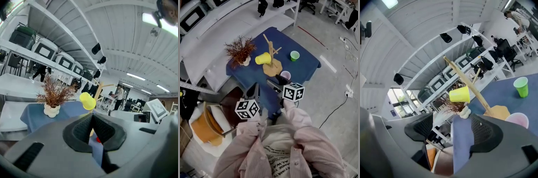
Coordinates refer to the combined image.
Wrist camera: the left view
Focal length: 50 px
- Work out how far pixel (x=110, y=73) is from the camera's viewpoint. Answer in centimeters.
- About 438.6 centimeters.
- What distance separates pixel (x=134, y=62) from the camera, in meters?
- About 1.894 meters.
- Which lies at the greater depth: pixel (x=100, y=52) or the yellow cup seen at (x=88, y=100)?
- Pixel (x=100, y=52).
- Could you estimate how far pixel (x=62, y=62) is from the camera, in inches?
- About 26.4 inches.
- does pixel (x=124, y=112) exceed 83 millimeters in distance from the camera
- Yes.
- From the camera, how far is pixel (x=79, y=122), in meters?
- About 0.071 meters.
